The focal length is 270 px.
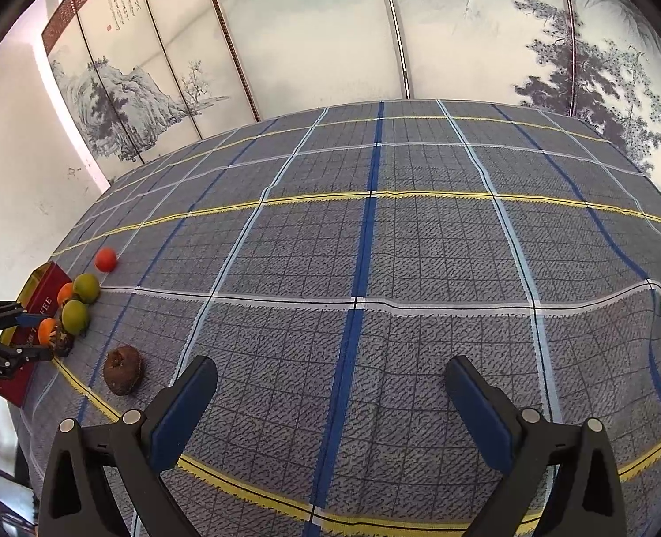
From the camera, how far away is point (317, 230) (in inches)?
7.95

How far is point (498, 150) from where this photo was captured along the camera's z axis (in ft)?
0.785

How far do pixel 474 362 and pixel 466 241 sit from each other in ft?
0.275

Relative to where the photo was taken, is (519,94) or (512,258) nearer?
(512,258)

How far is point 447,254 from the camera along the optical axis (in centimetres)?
15.8

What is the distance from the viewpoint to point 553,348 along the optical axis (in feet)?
0.327

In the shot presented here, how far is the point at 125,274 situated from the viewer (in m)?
0.238

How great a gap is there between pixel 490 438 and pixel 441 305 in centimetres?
8.4

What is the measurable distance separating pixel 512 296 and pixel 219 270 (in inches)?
7.92

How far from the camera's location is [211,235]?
23.7 centimetres

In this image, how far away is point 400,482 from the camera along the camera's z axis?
82 millimetres

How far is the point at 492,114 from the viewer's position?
323mm

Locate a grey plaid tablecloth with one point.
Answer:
(421, 262)

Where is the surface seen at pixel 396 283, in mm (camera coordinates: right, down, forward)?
(38, 9, 153)

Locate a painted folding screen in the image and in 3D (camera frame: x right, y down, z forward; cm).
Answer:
(333, 46), at (0.7, -63.5, 58.4)

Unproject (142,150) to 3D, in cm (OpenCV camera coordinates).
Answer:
(-106.8, -68.5, 117.2)

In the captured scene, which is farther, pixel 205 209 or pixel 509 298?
pixel 205 209

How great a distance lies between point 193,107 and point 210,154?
0.833 metres

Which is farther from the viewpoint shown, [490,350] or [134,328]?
[134,328]
